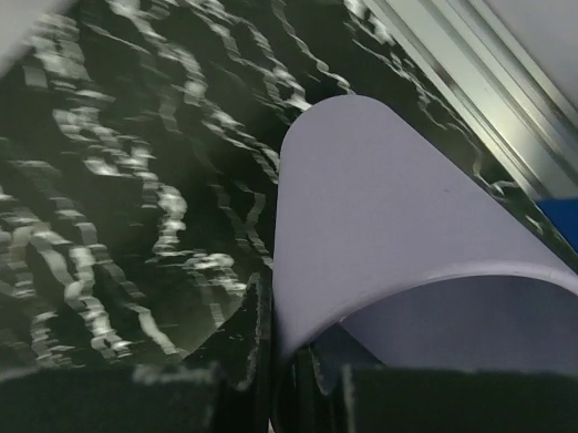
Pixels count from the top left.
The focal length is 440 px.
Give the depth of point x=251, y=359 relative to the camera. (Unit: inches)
3.2 in
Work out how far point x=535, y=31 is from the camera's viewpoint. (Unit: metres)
0.367 m
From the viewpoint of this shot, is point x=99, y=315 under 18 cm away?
no
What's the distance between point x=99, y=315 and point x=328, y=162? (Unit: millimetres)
357 mm
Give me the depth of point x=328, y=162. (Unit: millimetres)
149 mm
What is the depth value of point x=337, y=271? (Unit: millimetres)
97 mm
